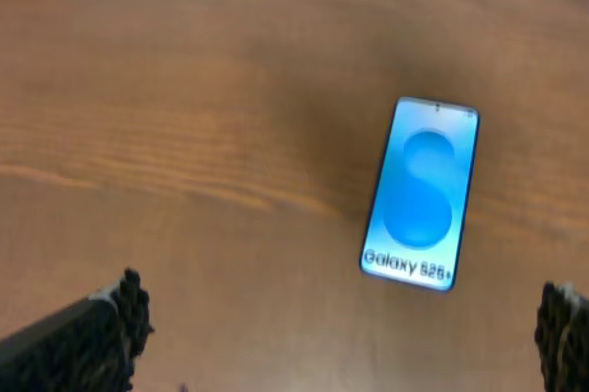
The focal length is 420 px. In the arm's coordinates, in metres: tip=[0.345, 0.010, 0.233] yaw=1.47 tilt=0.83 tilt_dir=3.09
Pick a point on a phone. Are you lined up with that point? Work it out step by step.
Phone: at (412, 244)
Going straight down, the gripper lands at: (358, 322)
Gap right in the image: about 0.041 m
Gap up in the image: about 0.057 m
Image right, in the arm's axes = (cos(yaw), sin(yaw)) = (cos(1.47), sin(1.47)) = (0.101, 0.995)
Image up, in the arm's axes = (-sin(yaw), cos(yaw)) = (-0.995, 0.101)
Move = gap right * image right + gap up * image up = 0.041 * (0.101, 0.995) + 0.057 * (-0.995, 0.101) = (-0.053, 0.047) m
New position = tip + move = (0.345, 0.010) + (-0.053, 0.047) = (0.292, 0.057) m
Distance to move = sqrt((-0.053)^2 + 0.047^2) = 0.071 m
Lined up (within 0.02 m)? 0.071 >= 0.02, so no
